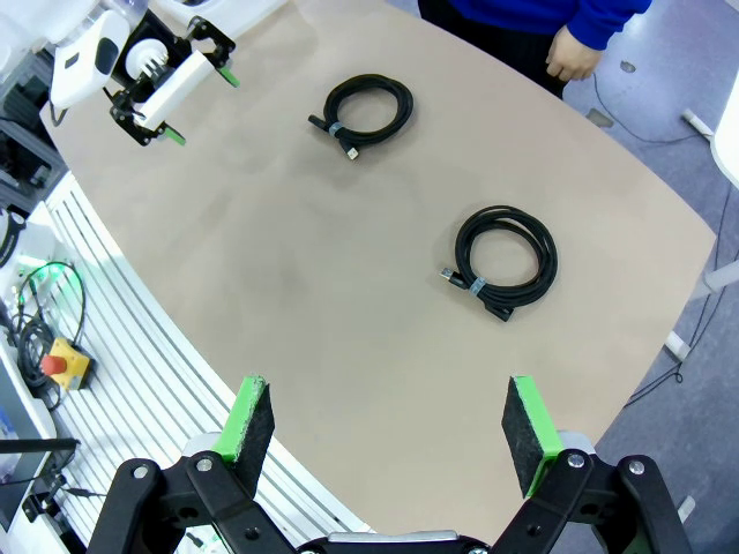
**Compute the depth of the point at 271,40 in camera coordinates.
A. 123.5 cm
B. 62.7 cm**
B

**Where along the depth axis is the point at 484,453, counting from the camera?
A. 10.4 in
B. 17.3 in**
B

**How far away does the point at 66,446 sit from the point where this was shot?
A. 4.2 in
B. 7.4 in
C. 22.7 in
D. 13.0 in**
C

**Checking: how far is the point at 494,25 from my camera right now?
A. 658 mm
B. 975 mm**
A

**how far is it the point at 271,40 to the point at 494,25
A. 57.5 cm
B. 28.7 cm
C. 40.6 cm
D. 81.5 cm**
C

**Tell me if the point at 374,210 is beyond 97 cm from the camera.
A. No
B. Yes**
A

